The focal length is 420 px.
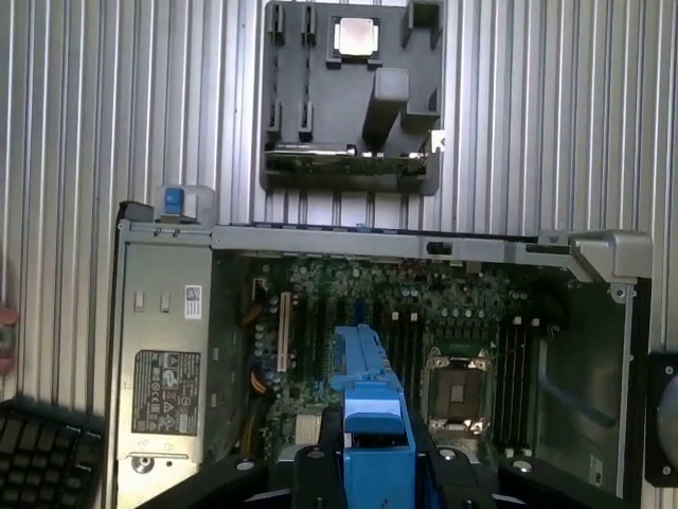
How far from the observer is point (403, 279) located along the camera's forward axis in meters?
0.47

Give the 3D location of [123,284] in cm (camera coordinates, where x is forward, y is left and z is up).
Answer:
(31.5, 16.3, -1.9)

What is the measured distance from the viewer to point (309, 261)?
46.7cm

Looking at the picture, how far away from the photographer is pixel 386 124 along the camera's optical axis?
419 mm

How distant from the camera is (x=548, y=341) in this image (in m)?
0.46

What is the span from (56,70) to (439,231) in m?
0.48

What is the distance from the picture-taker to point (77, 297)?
48.7cm

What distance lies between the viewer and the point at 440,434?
1.537 ft

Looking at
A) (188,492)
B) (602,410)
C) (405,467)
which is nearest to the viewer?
(188,492)

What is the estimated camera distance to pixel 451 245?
318 mm

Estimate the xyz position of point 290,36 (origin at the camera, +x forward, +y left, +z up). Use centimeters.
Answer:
(47.1, 5.4, 25.3)

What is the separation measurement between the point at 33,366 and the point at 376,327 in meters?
0.40

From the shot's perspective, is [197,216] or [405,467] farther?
[197,216]

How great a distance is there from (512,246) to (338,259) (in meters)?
0.20

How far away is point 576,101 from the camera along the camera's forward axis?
1.604 feet

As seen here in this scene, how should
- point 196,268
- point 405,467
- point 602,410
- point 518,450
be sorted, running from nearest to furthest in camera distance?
point 405,467
point 196,268
point 602,410
point 518,450

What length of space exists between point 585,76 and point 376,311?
37.2 cm

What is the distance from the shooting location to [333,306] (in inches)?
18.39

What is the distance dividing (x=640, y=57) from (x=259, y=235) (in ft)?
1.68

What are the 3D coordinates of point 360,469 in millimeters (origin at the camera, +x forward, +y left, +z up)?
(113, -6, -57)

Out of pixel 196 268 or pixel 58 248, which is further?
pixel 58 248

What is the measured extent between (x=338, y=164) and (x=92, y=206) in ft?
0.97

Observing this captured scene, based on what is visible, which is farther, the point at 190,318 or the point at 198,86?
the point at 198,86
